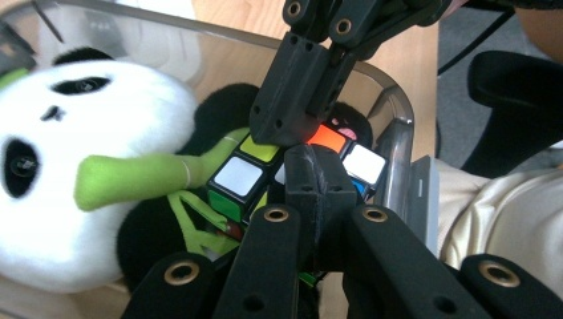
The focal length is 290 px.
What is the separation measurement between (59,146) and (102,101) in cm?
2.9

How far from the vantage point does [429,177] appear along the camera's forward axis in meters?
0.149

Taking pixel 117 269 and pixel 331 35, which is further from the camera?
pixel 117 269

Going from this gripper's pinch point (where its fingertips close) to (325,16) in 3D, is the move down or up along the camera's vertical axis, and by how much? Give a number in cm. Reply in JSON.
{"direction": "up", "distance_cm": 6.0}

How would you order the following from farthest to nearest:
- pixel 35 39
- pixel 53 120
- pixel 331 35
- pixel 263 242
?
pixel 35 39, pixel 53 120, pixel 331 35, pixel 263 242

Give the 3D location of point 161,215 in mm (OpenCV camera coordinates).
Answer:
(-56, 27, 135)

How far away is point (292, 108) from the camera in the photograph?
9.9cm

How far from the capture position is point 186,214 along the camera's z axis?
119 millimetres

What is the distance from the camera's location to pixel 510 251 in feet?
0.848

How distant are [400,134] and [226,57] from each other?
4.44 inches

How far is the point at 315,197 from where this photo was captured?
73mm

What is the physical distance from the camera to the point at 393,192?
135 millimetres

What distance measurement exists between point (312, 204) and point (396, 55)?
1.062 feet

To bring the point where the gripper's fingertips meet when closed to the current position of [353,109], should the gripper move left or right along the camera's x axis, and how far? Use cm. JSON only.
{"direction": "right", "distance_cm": 3.0}

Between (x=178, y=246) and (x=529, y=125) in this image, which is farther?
(x=529, y=125)

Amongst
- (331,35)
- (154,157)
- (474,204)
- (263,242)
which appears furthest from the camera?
(474,204)

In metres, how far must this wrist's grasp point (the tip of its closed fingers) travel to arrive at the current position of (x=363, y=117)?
0.063

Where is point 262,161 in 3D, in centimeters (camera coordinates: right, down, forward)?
(-0.6, 0.1, 9.9)

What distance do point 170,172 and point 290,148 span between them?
50 mm

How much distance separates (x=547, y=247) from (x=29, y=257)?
355 millimetres

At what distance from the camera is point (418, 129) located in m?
0.291

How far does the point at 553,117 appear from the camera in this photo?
30.1 cm

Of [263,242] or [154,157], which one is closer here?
[263,242]

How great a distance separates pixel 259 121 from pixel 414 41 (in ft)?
1.074

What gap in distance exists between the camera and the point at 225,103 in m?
0.170

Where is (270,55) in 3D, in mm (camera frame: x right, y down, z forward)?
(-6, -62, 171)

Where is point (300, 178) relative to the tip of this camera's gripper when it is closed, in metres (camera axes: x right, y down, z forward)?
(-0.005, -0.001, -0.033)
